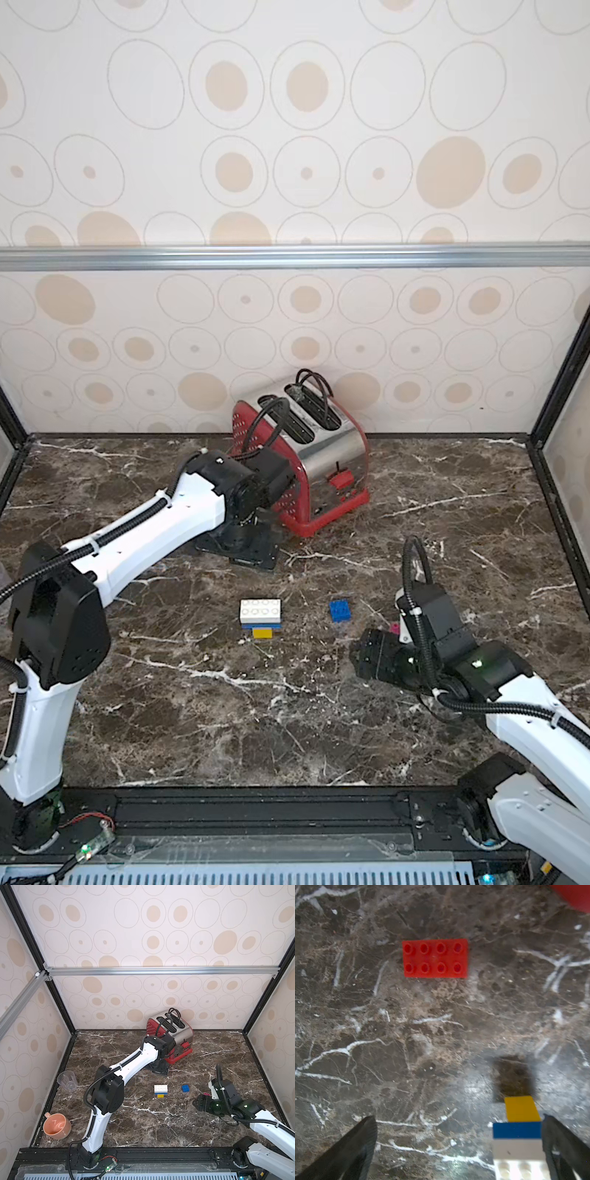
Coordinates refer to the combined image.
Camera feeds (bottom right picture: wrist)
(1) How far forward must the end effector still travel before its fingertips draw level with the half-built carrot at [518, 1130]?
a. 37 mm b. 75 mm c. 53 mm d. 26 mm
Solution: a.
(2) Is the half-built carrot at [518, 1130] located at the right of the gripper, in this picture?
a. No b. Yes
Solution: b.
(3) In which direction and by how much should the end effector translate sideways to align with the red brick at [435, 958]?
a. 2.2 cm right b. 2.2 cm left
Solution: b.
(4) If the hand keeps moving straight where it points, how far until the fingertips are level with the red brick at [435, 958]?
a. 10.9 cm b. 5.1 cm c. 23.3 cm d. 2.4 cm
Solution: a.
